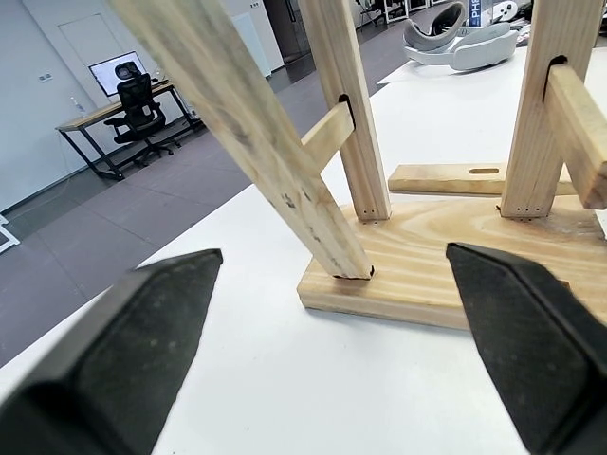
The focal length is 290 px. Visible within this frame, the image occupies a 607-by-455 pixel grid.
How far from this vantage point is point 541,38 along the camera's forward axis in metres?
0.16

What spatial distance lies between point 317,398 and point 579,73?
26.2cm

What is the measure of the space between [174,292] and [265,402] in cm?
17.6

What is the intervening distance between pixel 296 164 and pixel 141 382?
0.12 metres

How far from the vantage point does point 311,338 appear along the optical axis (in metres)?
0.24

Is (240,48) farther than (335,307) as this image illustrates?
No

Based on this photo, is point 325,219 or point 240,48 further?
point 325,219

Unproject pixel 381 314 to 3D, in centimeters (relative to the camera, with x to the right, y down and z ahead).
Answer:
(5.1, 5.6, 22.2)

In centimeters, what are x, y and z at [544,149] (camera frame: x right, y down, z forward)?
(15.9, -6.5, 19.9)

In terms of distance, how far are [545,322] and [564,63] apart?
0.19 metres

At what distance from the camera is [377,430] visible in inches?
6.78

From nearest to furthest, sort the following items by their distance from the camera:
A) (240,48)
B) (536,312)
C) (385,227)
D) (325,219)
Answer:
(536,312), (240,48), (325,219), (385,227)

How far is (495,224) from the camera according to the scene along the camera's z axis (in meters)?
0.24

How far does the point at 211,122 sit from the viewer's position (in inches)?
5.49

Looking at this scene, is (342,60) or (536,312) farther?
(342,60)

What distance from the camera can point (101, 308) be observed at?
0.06 m

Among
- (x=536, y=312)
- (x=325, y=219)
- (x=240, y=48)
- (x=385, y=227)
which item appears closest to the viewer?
(x=536, y=312)

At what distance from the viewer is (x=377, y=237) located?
26.4 centimetres

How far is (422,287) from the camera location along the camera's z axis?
208mm

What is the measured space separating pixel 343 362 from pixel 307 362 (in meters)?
0.03

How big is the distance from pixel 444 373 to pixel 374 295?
0.218 feet

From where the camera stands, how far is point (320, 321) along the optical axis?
25.0cm

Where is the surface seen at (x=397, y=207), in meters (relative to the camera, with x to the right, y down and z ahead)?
(0.082, -0.036, 0.290)
